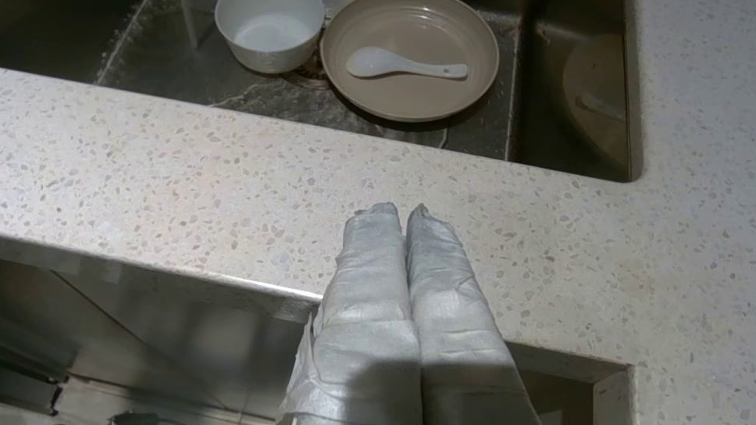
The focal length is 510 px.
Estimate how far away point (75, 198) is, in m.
0.206
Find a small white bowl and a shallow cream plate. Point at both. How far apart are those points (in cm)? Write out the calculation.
Small white bowl: at (271, 8), depth ≈ 55.6 cm
Shallow cream plate: at (416, 22), depth ≈ 55.9 cm
Offset in the image plane ≈ 16.2 cm
Depth offset = 55.9 - 55.6 = 0.3 cm
Total distance = sqrt(offset in the image plane^2 + depth offset^2) = sqrt(16.2^2 + 0.3^2) = 16.2 cm
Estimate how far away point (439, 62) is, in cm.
53.3
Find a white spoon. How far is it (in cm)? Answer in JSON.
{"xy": [371, 61], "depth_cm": 53.1}
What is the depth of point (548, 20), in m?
0.527
